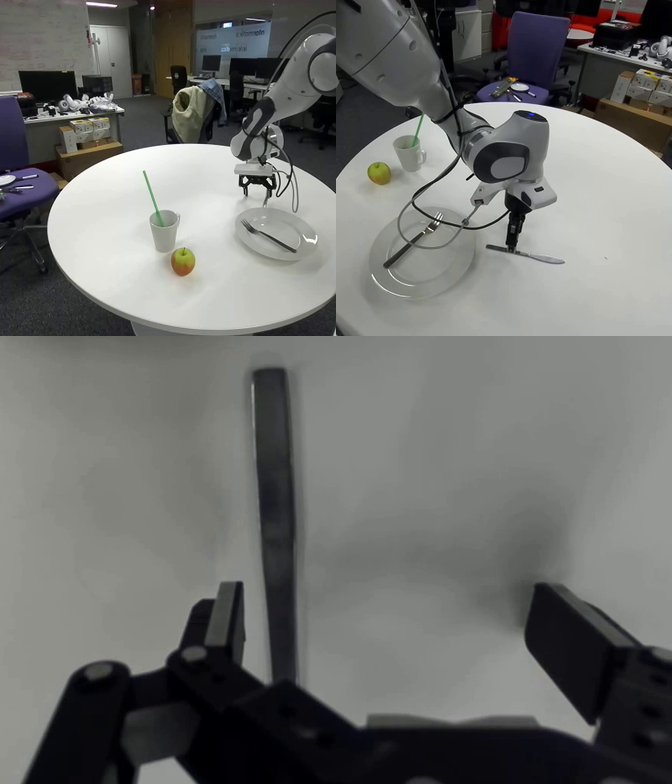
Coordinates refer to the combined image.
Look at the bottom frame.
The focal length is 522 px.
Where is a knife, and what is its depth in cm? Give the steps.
Pixel: (275, 490)
Endpoints: (261, 526), (297, 524)
Size in the image = √((297 − 261)² + (526 − 524)²) = 36 px
True size ≈ 1.1 cm
Distance = focal length × true size ÷ size in the image = 522 × 1.1 ÷ 36 = 16.0 cm
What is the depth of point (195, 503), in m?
0.17
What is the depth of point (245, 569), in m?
0.17
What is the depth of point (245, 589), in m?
0.17
